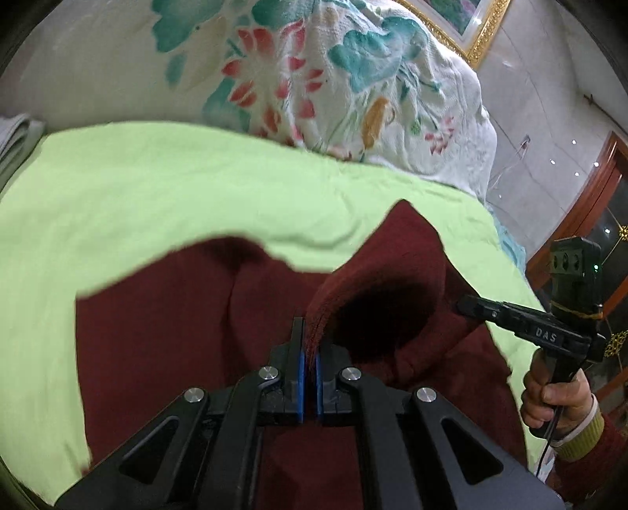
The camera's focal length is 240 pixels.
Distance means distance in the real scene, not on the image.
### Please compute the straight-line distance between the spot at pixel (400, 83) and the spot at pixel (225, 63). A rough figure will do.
355 mm

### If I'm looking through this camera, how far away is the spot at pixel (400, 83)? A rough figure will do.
381 mm

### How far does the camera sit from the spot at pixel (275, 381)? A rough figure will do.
74 mm

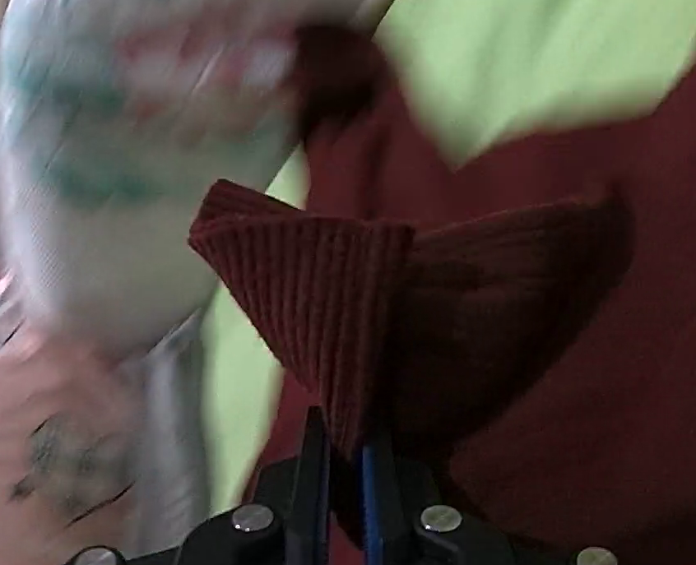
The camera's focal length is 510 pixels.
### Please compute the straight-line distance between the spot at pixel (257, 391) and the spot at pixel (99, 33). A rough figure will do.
407 mm

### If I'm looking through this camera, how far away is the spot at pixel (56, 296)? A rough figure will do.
736 mm

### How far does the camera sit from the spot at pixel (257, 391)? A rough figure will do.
524 mm

